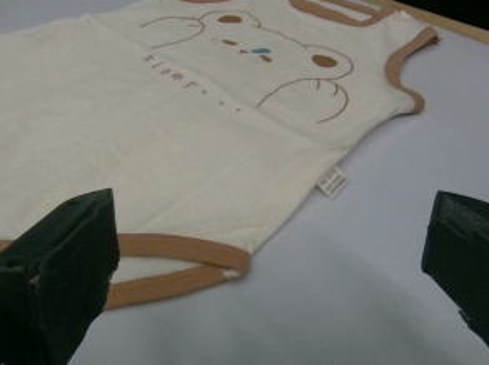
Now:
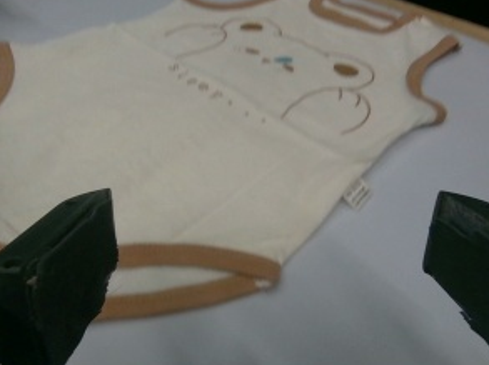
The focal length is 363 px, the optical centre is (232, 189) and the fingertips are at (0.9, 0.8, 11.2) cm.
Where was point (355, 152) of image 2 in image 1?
[331, 140]
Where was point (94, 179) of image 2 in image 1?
[57, 168]
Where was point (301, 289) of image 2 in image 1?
[273, 280]
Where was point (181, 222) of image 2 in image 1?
[147, 211]
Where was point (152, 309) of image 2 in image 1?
[114, 300]
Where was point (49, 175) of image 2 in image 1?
[9, 165]
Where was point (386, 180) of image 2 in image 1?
[363, 169]
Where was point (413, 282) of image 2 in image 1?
[401, 272]
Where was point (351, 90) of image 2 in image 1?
[329, 81]
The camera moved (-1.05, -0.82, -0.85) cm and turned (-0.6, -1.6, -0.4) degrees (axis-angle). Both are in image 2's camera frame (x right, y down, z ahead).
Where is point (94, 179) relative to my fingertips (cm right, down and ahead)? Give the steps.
Match in image 1: (57, 168)
Lens distortion: small
With the camera's turn undone = (57, 168) rotated by (0.6, 1.6, 0.4) degrees = (69, 163)
Disparity in x = 69 − 94 = -25 px
Pixels from centre = 69 − 232 = -163 px
Depth = (focal length × move right − pixels from centre × move ahead) / disparity = (363 × (-1.05) − (-163) × (-0.85)) / (-25) = (-381.15 − 138.55) / (-25) = -519.7 / (-25) = 20.8 cm
Right of the camera = (x − centre x) × depth / focal length = (94 − 232) × 20.8 / 363 = -7.9 cm
Down from the camera = (y − centre y) × depth / focal length = (179 − 189) × 20.8 / 363 = -0.6 cm
Offset = (right, down, depth) − fingertips = (-7.9, -0.6, 20.8) − (0.9, 0.8, 11.2) = (-8.8, -1.4, 9.6) cm
If I closed now, would that point be between the fingertips? no
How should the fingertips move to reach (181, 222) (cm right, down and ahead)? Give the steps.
Match in image 1: (147, 211)
Lens distortion: small
With the camera's turn undone = (147, 211) rotated by (0.6, 1.6, 0.4) degrees = (158, 207)
Disparity in x = 158 − 181 = -23 px
Pixels from centre = 158 − 232 = -74 px
Depth = (focal length × move right − pixels from centre × move ahead) / disparity = (363 × (-1.05) − (-74) × (-0.85)) / (-23) = (-381.15 − 62.9) / (-23) = -444.05 / (-23) = 19.3 cm
Right of the camera = (x − centre x) × depth / focal length = (181 − 232) × 19.3 / 363 = -2.7 cm
Down from the camera = (y − centre y) × depth / focal length = (222 − 189) × 19.3 / 363 = 1.8 cm
Offset = (right, down, depth) − fingertips = (-2.7, 1.8, 19.3) − (0.9, 0.8, 11.2) = (-3.6, 1.0, 8.1) cm
If I closed now, would that point be between the fingertips? no
